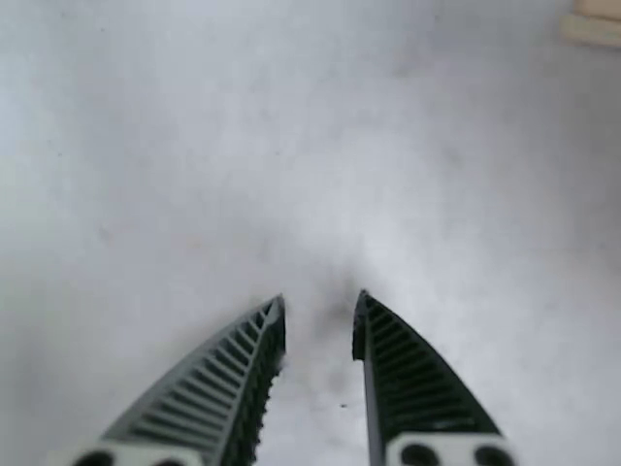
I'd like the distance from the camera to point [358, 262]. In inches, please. Point [358, 262] sits 5.2 in from the camera.
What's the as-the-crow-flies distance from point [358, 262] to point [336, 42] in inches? The segment joining point [358, 262] and point [336, 42] has a length of 2.6 in.
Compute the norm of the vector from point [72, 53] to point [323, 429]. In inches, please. distance from point [72, 53] to point [323, 429] is roughly 5.7 in
